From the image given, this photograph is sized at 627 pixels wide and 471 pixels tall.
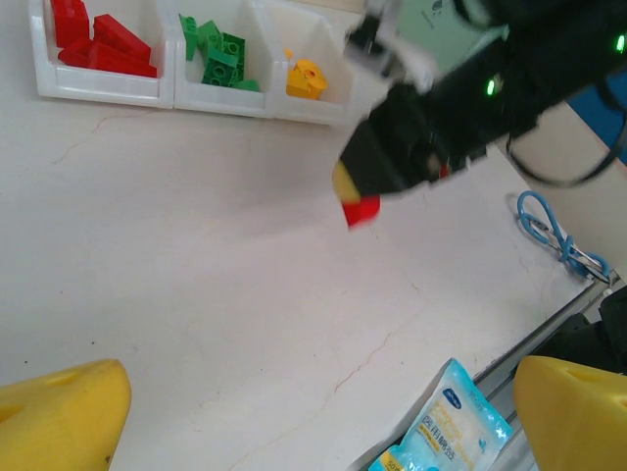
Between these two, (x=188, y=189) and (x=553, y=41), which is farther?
(x=188, y=189)

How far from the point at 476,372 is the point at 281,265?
0.25m

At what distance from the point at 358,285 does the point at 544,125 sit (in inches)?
22.94

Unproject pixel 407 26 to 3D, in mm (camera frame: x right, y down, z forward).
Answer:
(189, -422, 774)

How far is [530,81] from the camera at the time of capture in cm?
21.1

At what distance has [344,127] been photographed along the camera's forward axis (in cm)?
57.0

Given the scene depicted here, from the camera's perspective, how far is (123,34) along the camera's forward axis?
42.1 cm

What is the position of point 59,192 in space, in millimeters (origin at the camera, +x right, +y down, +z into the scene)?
(-222, -37, 332)

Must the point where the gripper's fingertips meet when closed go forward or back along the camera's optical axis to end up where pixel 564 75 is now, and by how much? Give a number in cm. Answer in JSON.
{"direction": "forward", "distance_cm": 11.0}

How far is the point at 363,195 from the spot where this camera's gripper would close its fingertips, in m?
0.20

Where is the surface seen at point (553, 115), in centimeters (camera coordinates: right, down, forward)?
(45.9, -22.9, 73.3)

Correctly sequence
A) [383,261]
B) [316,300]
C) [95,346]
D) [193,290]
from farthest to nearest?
[383,261] > [316,300] > [193,290] > [95,346]

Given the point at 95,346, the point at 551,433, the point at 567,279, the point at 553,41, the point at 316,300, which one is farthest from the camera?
the point at 567,279

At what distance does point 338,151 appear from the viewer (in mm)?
533

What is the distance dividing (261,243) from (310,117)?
0.663 ft

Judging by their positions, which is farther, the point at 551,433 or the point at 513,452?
the point at 513,452

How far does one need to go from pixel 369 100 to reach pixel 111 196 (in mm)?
448

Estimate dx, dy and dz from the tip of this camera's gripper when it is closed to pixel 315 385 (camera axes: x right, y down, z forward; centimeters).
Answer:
(0.0, 9.9, 25.0)

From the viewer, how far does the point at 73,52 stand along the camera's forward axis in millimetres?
394

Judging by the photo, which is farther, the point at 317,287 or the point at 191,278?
the point at 317,287

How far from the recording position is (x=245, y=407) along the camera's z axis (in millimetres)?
308

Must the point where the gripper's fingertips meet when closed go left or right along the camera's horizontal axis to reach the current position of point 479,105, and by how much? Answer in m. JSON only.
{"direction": "right", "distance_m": 0.097}

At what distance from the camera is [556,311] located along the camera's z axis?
22.19 inches

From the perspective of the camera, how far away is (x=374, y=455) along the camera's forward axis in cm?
33.3

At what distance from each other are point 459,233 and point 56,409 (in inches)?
21.86

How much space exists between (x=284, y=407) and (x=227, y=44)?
0.43 meters

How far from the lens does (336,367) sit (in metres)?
0.36
